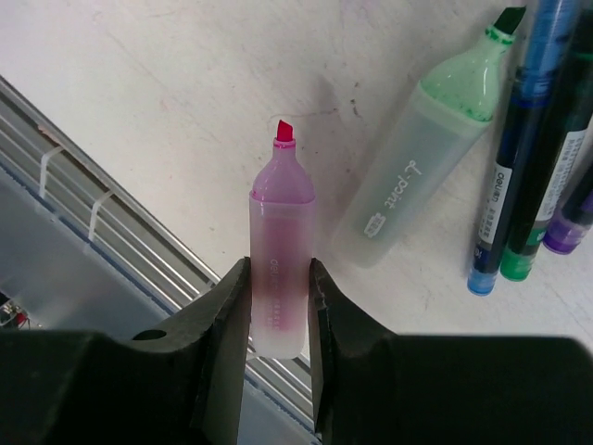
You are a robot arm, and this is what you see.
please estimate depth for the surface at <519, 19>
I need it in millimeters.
86 mm
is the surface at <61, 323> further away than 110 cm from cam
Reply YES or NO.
NO
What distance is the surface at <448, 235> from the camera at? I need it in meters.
0.142 m
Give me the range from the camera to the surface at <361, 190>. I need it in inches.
5.4 in
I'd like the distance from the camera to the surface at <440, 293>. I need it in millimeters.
163 mm
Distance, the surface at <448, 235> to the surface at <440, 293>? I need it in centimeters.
3.5 cm
